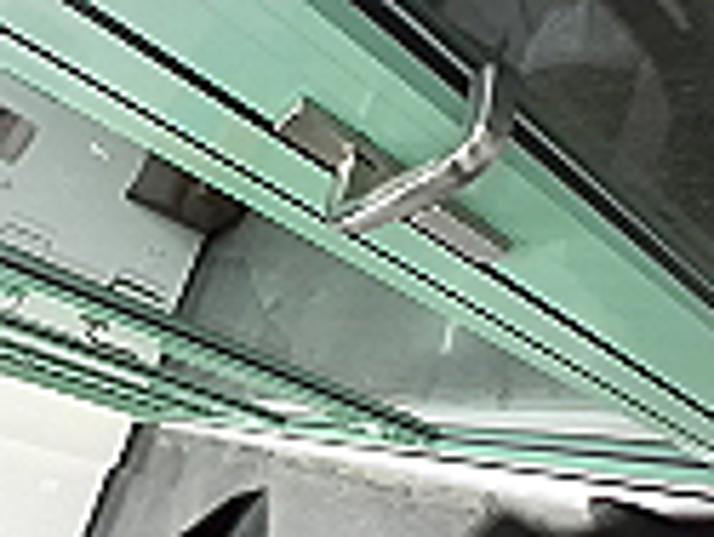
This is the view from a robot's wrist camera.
| pixel (214, 151) distance from lens | 40.1 centimeters |
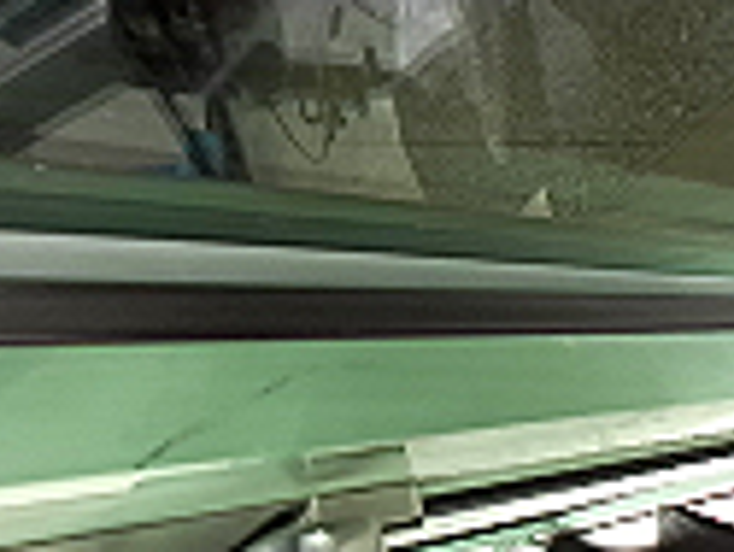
| pixel (26, 296) distance from lens | 14.4 centimeters |
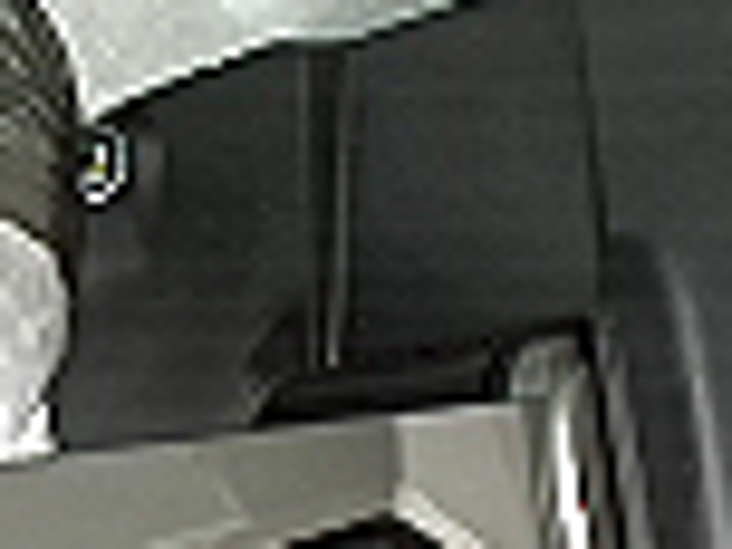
| pixel (630, 496) distance from lens | 41.0 centimeters |
